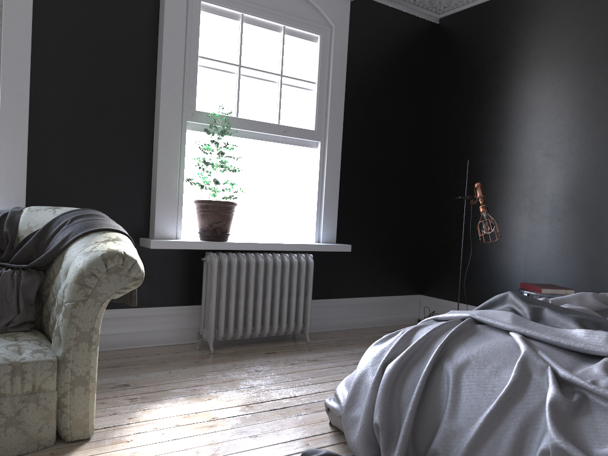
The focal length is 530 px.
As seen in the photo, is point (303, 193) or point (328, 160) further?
point (303, 193)

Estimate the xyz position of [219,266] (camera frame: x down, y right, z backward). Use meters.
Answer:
(0.24, -0.71, -4.44)

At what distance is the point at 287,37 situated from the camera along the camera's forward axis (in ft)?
16.0

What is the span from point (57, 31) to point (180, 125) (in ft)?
3.60

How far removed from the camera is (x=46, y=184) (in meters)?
3.93

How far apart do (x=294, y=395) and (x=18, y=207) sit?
2.11 m

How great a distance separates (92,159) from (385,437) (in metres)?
3.08

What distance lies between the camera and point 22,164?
3711mm

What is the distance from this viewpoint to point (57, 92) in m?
3.93

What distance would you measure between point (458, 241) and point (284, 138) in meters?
2.25

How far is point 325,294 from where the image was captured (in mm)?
5426

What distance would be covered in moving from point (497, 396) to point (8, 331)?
2459mm

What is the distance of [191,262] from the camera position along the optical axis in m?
4.60

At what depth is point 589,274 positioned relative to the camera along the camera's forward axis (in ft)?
14.9

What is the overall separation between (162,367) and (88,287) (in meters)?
1.48

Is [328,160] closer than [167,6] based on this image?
No

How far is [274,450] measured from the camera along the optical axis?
2.60 m

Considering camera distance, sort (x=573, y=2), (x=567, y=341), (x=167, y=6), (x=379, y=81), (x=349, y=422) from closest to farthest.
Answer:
(x=567, y=341)
(x=349, y=422)
(x=167, y=6)
(x=573, y=2)
(x=379, y=81)

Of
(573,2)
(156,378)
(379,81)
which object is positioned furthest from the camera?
(379,81)

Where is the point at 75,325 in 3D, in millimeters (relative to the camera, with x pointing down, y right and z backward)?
(416, -1100, -2529)

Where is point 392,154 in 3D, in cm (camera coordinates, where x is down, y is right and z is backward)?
(-93, 98, -580)

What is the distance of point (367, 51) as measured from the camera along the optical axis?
5.51 m

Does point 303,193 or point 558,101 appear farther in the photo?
point 303,193
